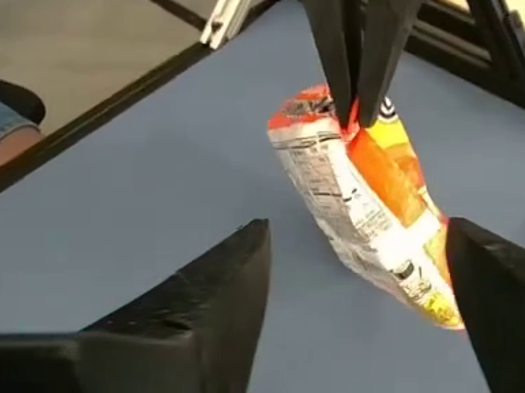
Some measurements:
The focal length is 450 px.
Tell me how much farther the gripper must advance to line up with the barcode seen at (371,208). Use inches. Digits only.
1.9
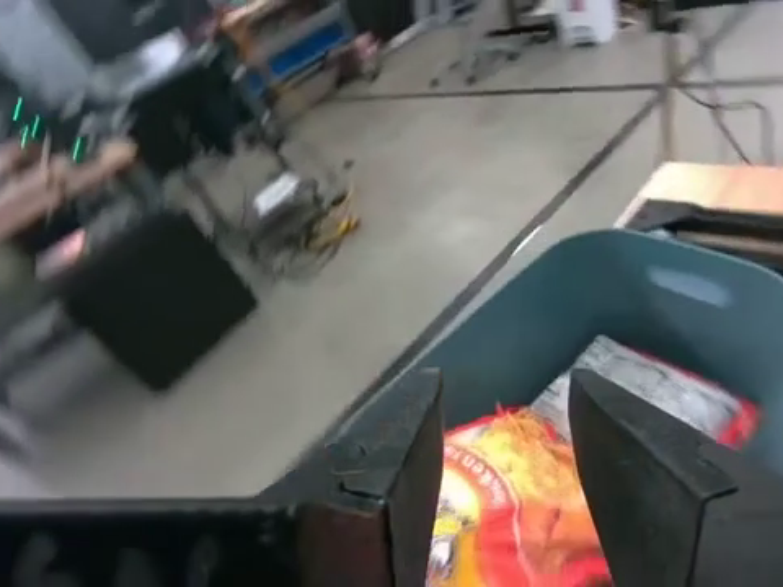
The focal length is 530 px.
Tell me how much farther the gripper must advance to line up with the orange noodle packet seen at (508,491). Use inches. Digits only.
4.9
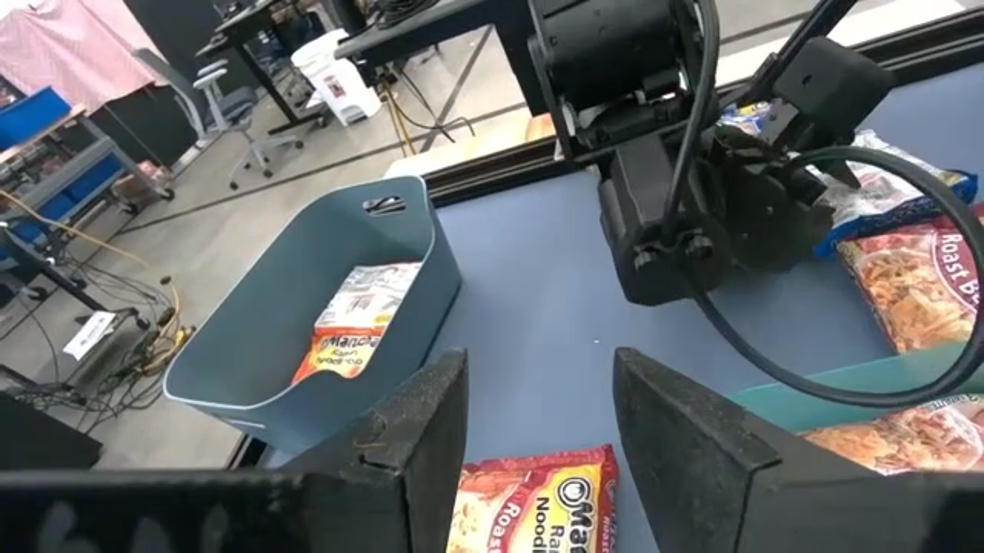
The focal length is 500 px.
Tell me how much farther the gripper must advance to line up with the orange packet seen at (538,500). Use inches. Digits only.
5.8
